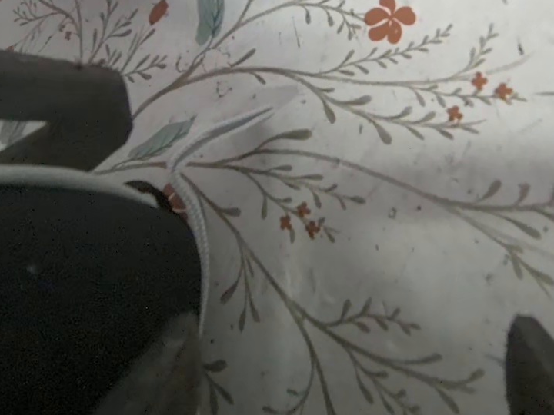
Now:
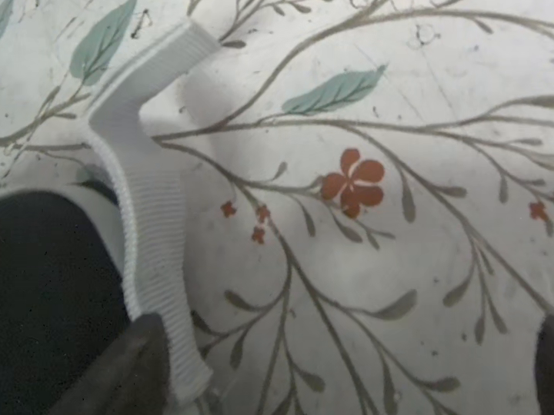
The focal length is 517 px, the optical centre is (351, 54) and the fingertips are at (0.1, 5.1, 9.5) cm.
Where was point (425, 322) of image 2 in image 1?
[207, 317]
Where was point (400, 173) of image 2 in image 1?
[199, 200]
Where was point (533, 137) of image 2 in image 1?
[286, 164]
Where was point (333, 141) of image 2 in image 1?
[159, 179]
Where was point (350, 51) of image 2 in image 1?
[173, 107]
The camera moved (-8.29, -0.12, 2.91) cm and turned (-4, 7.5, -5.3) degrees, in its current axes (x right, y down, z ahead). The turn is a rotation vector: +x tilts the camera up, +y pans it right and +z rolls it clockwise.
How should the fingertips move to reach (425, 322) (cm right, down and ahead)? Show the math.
Match in image 1: (207, 317)
Lens distortion: small
Corrected for the turn = (207, 317) rotated by (4, -7.5, 5.3) degrees = (114, 267)
Disparity in x = 114 - 425 = -311 px
Pixels from centre = 114 - 351 = -237 px
Depth = (focal length * move right - pixels from centre * move ahead) / disparity = (517 * (-8.29) - (-237) * 2.91) / (-311) = (-4285.93 - (-689.67)) / (-311) = -3596.26 / (-311) = 11.6 cm
Right of the camera ~ 1.6 cm
Down from the camera ~ 5.6 cm
Offset = (right, down, depth) - fingertips = (1.6, 5.6, 11.6) - (0.1, 5.1, 9.5) = (1.5, 0.5, 2.1) cm
Would closing now pinch that exact spot? no
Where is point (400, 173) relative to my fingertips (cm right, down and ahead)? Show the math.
Match in image 1: (199, 200)
Lens distortion: small
Corrected for the turn = (199, 200) rotated by (4, -7.5, 5.3) degrees = (114, 150)
Disparity in x = 114 - 400 = -286 px
Pixels from centre = 114 - 351 = -237 px
Depth = (focal length * move right - pixels from centre * move ahead) / disparity = (517 * (-8.29) - (-237) * 2.91) / (-286) = (-4285.93 - (-689.67)) / (-286) = -3596.26 / (-286) = 12.6 cm
Right of the camera ~ 1.2 cm
Down from the camera ~ 2.7 cm
Offset = (right, down, depth) - fingertips = (1.2, 2.7, 12.6) - (0.1, 5.1, 9.5) = (1.1, -2.4, 3.1) cm
Would closing now pinch that exact spot? no
